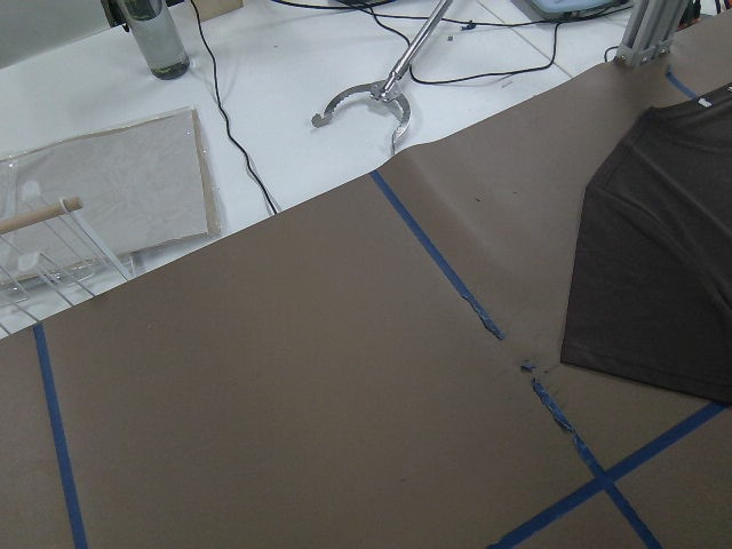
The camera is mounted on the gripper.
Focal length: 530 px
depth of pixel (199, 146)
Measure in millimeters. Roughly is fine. 822
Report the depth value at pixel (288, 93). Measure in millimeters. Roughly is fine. 883
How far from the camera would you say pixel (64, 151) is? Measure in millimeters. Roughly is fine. 841
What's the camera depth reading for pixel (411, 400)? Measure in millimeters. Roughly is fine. 482
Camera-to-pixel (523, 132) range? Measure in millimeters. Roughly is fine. 646
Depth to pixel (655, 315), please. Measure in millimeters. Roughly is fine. 506
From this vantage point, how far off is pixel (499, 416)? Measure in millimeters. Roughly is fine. 467
